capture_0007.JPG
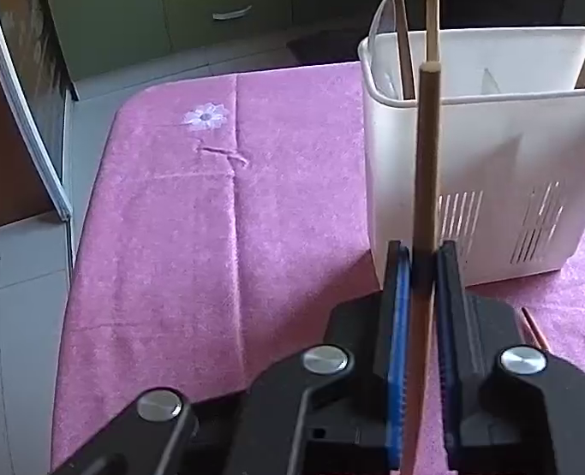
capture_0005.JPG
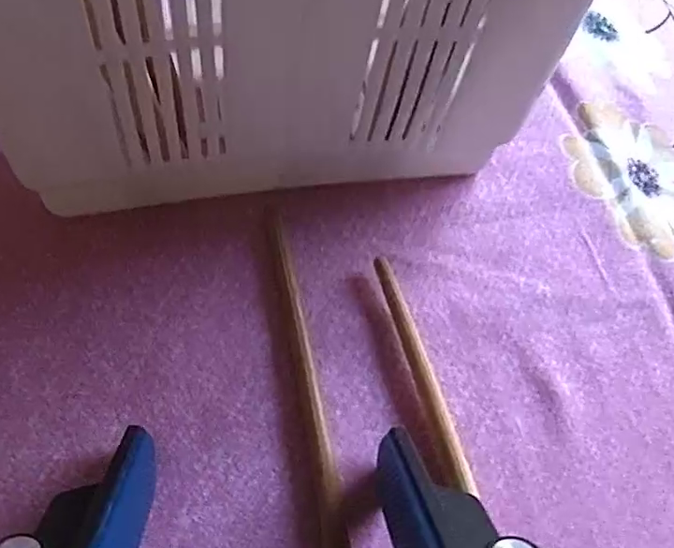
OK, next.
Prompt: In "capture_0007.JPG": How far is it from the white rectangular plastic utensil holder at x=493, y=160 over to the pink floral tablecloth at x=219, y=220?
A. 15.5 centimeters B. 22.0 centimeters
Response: B

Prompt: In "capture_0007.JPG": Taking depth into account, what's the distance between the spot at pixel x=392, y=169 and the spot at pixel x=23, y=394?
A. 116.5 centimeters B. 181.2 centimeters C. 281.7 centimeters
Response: A

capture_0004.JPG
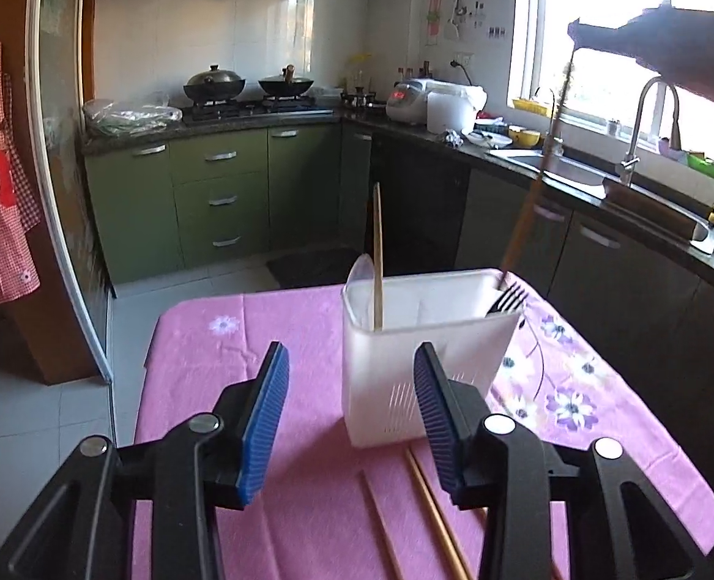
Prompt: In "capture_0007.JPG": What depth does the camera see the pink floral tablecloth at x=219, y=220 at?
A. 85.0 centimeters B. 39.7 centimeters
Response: B

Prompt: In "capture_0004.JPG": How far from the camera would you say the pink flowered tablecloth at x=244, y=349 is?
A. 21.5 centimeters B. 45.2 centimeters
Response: B

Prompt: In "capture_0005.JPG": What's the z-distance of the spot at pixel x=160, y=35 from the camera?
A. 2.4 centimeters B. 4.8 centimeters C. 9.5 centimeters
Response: C

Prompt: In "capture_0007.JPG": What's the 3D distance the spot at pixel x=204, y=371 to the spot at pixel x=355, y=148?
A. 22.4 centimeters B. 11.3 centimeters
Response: A

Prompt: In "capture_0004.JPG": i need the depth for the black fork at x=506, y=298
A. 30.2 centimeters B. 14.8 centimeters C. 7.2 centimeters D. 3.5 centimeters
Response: A

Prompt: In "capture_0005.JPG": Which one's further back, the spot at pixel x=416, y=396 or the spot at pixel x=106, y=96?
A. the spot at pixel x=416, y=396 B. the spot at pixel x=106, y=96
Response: A

